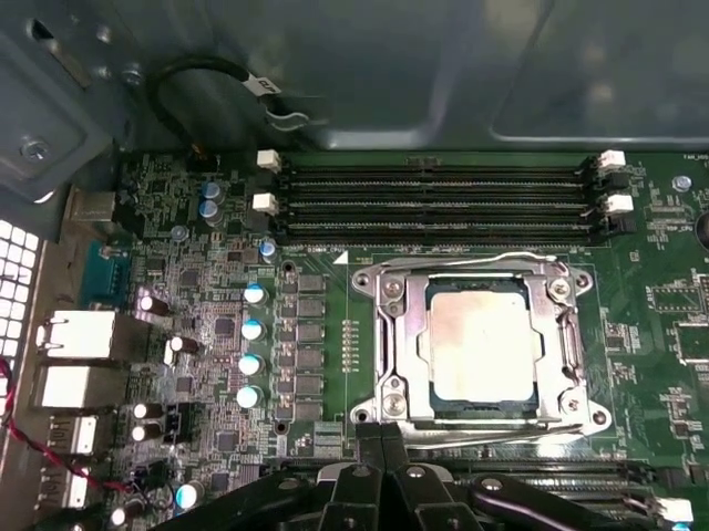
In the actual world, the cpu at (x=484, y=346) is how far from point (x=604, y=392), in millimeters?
Around 53 mm.

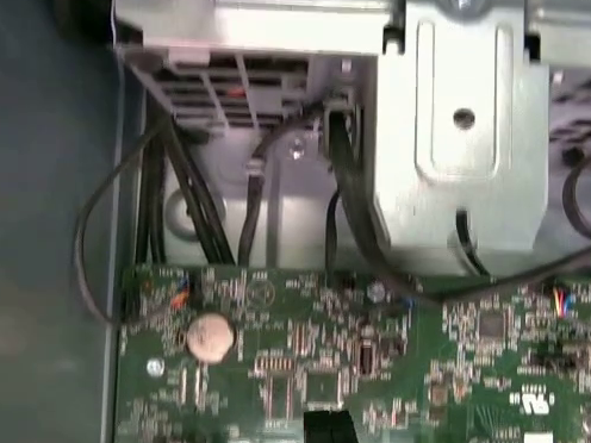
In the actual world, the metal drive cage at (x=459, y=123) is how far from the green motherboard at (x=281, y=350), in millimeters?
Around 122 mm.

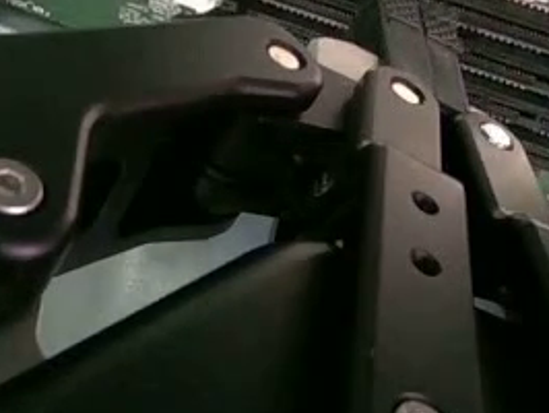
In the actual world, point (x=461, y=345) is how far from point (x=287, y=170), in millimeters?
Around 43 mm.

